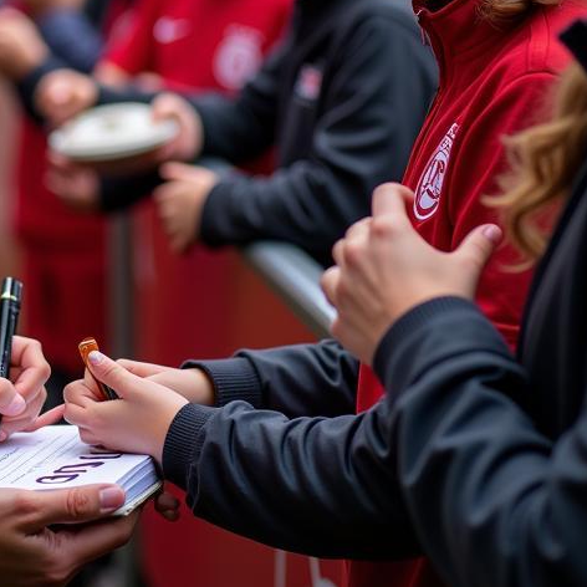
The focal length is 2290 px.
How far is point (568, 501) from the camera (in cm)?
140.5
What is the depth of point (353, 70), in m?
2.33
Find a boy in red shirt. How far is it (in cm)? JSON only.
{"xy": [6, 41], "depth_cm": 334.1}
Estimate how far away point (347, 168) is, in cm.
229.3
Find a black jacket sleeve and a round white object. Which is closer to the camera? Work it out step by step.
Black jacket sleeve: pixel (292, 479), depth ≈ 162.9 cm
Round white object: pixel (113, 133), depth ≈ 269.1 cm
Depths: 162.9 < 269.1
Closer: black jacket sleeve
